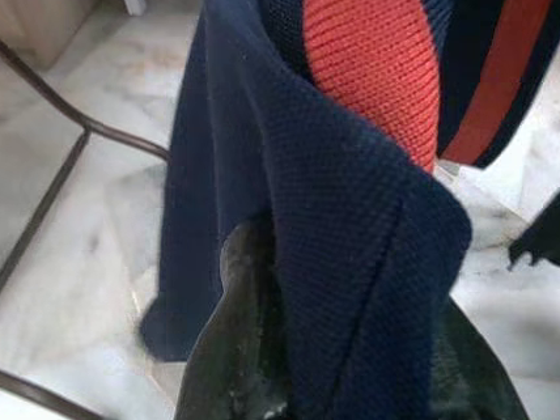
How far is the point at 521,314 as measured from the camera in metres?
0.82

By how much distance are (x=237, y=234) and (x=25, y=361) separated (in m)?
0.84

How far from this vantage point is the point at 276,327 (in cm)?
6.3

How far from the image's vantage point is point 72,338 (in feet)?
2.68

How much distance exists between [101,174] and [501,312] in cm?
73.3

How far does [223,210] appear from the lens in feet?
0.34

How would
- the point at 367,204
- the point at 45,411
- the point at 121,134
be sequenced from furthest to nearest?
the point at 121,134 → the point at 45,411 → the point at 367,204

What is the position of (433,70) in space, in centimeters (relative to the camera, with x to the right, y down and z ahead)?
(1.8, -1.6, 6.2)

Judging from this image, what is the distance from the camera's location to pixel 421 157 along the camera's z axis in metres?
0.06

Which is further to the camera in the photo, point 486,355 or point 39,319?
point 39,319

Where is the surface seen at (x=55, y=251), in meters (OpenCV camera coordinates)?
(-0.381, 0.071, 0.901)

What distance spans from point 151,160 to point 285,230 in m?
0.98

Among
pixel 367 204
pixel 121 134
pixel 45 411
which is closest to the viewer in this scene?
pixel 367 204

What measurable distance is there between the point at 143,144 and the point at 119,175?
0.381 ft

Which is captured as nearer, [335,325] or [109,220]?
[335,325]

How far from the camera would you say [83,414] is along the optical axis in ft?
2.33

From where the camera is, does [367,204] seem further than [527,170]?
No

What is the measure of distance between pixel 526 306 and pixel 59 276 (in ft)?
2.45

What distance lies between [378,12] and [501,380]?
4.6 cm

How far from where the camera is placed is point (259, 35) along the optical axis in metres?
0.07

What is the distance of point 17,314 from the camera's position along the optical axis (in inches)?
33.01

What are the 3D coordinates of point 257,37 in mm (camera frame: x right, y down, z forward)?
(-3, -22, 66)

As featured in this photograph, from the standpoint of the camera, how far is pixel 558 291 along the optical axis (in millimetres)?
844
